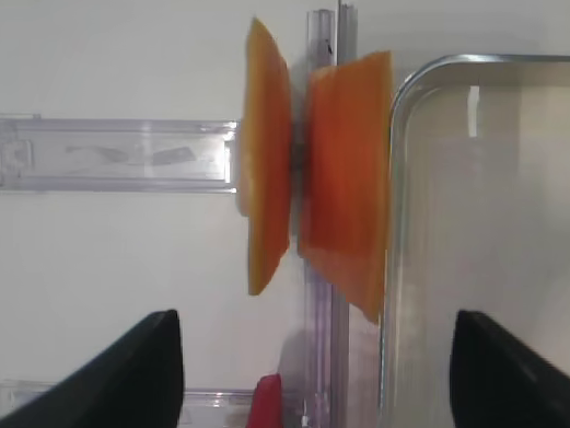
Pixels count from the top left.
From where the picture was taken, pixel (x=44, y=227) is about 10.9 inches away.
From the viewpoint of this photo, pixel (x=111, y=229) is 10.8 inches away.
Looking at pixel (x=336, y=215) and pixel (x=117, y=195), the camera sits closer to pixel (x=336, y=215).
